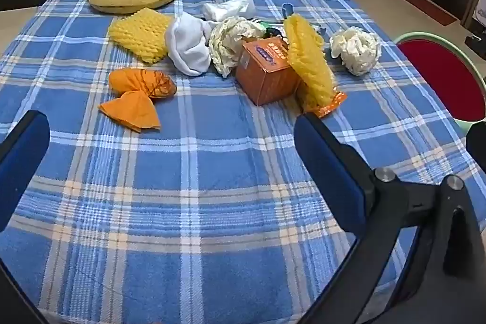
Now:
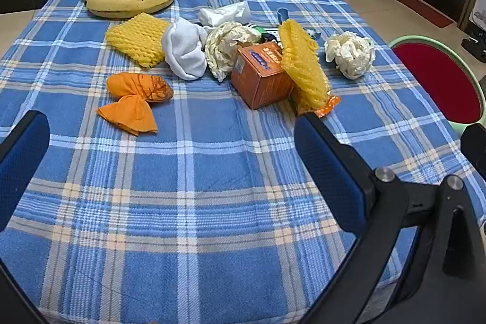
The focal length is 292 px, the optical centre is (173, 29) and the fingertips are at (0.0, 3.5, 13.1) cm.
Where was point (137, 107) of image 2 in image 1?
[140, 103]
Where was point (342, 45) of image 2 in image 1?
[347, 40]
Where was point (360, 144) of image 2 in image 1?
[366, 141]
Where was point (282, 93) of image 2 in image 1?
[288, 89]
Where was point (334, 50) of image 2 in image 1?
[340, 46]
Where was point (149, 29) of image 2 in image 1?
[152, 24]
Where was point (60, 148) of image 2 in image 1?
[61, 145]
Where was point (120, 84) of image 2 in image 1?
[122, 80]
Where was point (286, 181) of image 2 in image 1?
[292, 179]
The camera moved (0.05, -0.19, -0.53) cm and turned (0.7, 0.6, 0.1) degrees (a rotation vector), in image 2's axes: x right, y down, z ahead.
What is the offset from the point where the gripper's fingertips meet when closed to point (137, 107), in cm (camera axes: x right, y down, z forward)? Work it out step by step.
Same point in image 1: (140, 103)
Lens distortion: small
Without the rotation = (140, 103) rotated by (-0.7, -0.6, -0.1) degrees = (137, 107)
Parallax in x = 137 − 137 = 0 px, too small to triangulate
Estimated depth ≈ 24.7 cm
Right of the camera ≈ -3.2 cm
Down from the camera ≈ 6.8 cm
Offset = (right, down, depth) − fingertips = (-3.2, 6.8, 24.7) − (0.0, 3.5, 13.1) = (-3.2, 3.3, 11.6) cm
Between the fingers? no
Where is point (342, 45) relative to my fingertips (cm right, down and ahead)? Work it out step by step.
Same point in image 1: (347, 40)
Lens distortion: too large to triangulate
Estimated depth ≈ 29.6 cm
Right of the camera ≈ 19.4 cm
Down from the camera ≈ 1.8 cm
Offset = (right, down, depth) − fingertips = (19.4, 1.8, 29.6) − (0.0, 3.5, 13.1) = (19.4, -1.7, 16.5) cm
Between the fingers? no
